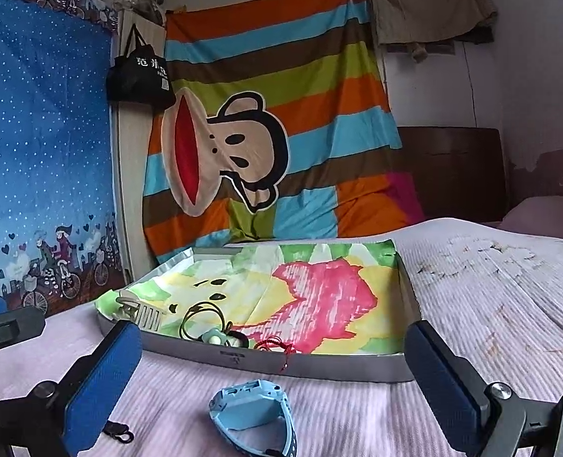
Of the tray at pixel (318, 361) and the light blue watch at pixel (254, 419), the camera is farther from the tray.
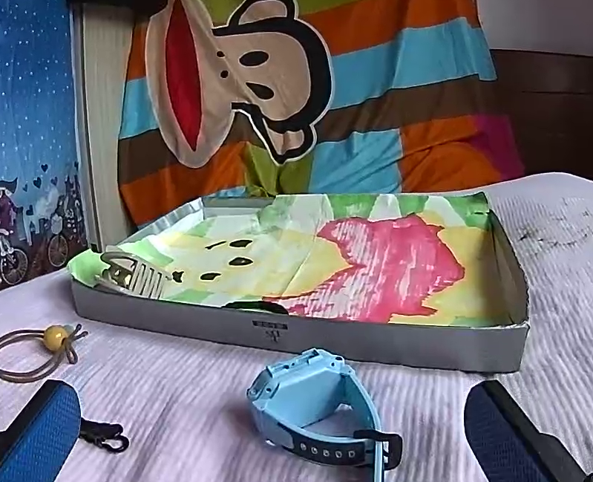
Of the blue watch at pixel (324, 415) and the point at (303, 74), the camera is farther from the point at (303, 74).
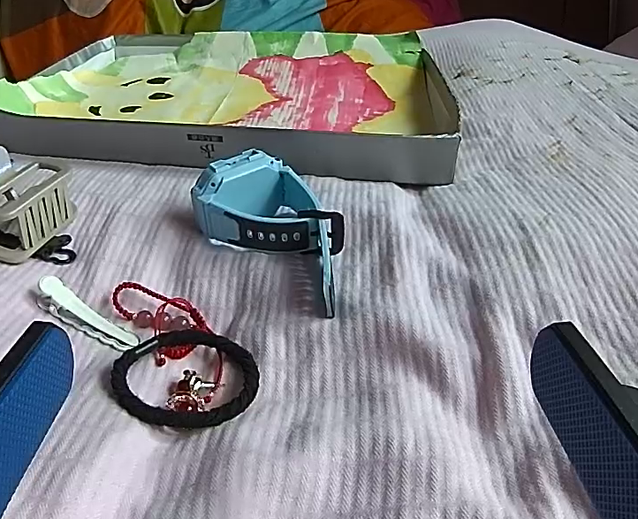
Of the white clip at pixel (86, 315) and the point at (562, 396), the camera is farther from the white clip at pixel (86, 315).
